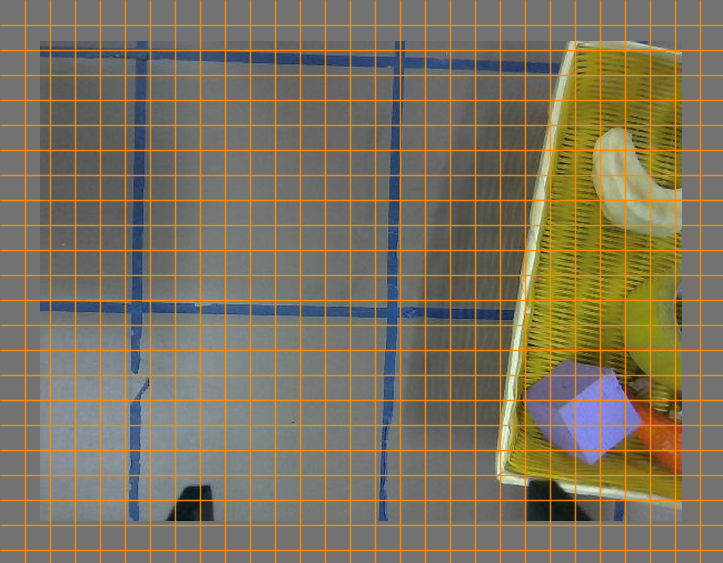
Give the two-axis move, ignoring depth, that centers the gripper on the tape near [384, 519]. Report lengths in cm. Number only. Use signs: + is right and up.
[4.2, -18.5]
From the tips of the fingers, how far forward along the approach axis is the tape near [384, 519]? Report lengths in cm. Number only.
33.7
